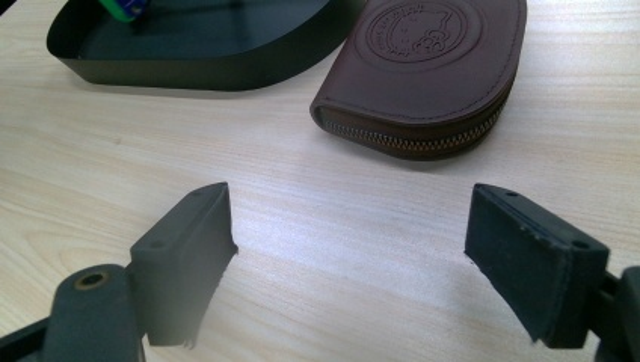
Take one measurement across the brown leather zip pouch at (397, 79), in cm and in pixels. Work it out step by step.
Real size ~ 8.3 cm
Opposite edges: (326, 79), (513, 79)
Apparent size = 513 - 326 = 187 px
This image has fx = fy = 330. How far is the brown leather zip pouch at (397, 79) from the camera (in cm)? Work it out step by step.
Depth = focal length * real size / apparent size = 330 * 8.3 / 187 = 14.6 cm
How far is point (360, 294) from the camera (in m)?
0.13
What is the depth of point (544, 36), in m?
0.17
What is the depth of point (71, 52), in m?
0.31
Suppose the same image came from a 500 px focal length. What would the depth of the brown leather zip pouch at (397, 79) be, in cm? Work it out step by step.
Depth = focal length * real size / apparent size = 500 * 8.3 / 187 = 22.2 cm
